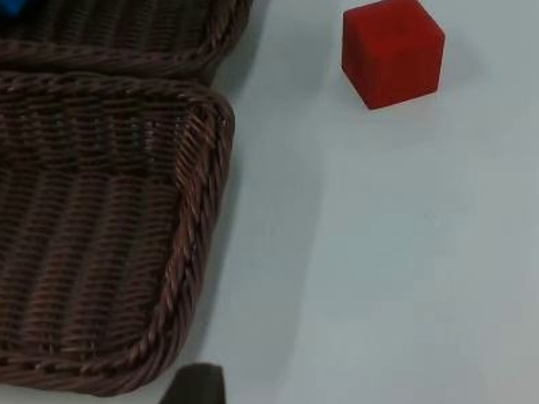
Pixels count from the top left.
- Measured side to side, is the red cube larger than 3 centimeters?
- yes
- Estimate how far from the lens the red cube is.
- The red cube sits 50.9 centimeters from the camera.
